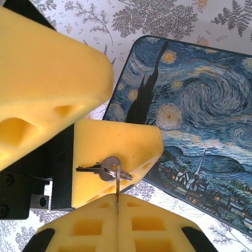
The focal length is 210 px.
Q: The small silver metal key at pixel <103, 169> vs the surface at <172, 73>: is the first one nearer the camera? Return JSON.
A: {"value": true}
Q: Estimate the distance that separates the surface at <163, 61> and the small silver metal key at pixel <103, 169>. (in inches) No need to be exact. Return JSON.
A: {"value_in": 5}
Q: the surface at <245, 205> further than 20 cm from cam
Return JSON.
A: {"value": false}
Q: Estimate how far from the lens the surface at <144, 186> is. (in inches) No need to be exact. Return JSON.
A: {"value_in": 10}
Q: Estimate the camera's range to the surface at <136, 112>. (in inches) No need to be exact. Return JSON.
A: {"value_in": 8}
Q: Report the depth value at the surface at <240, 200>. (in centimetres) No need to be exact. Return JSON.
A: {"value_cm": 16}
